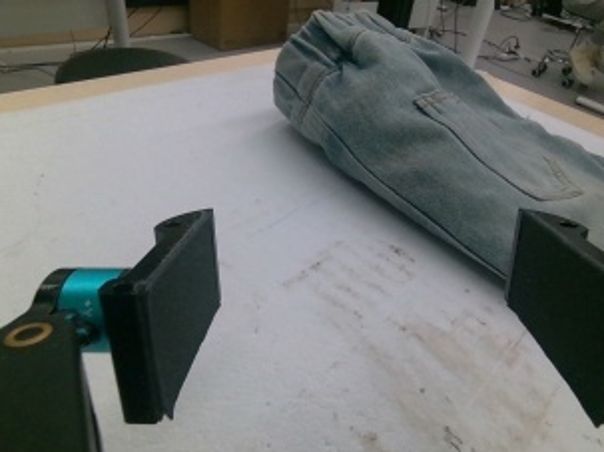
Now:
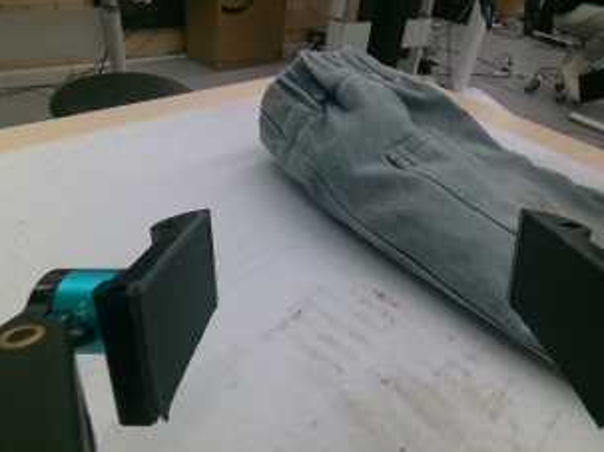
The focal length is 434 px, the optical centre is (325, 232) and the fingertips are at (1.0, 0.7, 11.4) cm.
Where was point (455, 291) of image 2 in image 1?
[470, 249]
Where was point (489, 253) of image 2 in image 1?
[505, 214]
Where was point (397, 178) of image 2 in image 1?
[417, 134]
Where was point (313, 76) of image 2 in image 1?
[328, 35]
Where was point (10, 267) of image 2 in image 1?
[33, 217]
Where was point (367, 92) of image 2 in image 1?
[383, 46]
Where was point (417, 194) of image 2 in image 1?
[437, 151]
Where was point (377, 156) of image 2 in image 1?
[398, 108]
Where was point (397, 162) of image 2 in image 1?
[424, 108]
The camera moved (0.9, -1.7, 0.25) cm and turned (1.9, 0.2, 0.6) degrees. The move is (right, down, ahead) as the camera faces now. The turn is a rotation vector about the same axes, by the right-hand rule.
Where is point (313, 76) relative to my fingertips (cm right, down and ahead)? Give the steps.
In image 1: (328, 35)
Lens distortion: small
With the camera's turn undone = (328, 35) rotated by (-1.9, -0.2, -0.6) degrees = (324, 52)
Shift in y = 52 - 76 = -24 px
Pixels from centre = 52 - 232 = -180 px
Depth = (focal length * move down - pixels from centre * move ahead) / shift = (434 * (-1.7) - (-180) * 0.25) / (-24) = (-737.8 - (-45)) / (-24) = -692.8 / (-24) = 28.9 cm
Right of the camera = (x - centre x) * depth / focal length = (313 - 325) * 28.9 / 434 = -0.8 cm
Down from the camera = (y - centre y) * depth / focal length = (76 - 232) * 28.9 / 434 = -10.4 cm
Offset = (right, down, depth) - fingertips = (-0.8, -10.4, 28.9) - (1.0, 0.7, 11.4) = (-1.8, -11.1, 17.5) cm
If I closed now, would that point be between the fingertips? no
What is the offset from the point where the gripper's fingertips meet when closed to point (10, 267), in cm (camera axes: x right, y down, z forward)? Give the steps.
In image 1: (33, 217)
Lens distortion: small
With the camera's turn undone = (33, 217) rotated by (-1.9, -0.2, -0.6) degrees = (31, 234)
Shift in y = 234 - 267 = -33 px
Pixels from centre = 234 - 232 = 2 px
Depth = (focal length * move down - pixels from centre * move ahead) / shift = (434 * (-1.7) - 2 * 0.25) / (-33) = (-737.8 - 0.5) / (-33) = -738.3 / (-33) = 22.4 cm
Right of the camera = (x - centre x) * depth / focal length = (10 - 325) * 22.4 / 434 = -16.3 cm
Down from the camera = (y - centre y) * depth / focal length = (267 - 232) * 22.4 / 434 = 1.8 cm
Offset = (right, down, depth) - fingertips = (-16.3, 1.8, 22.4) - (1.0, 0.7, 11.4) = (-17.3, 1.1, 11.0) cm
If I closed now, would that point be between the fingertips? no
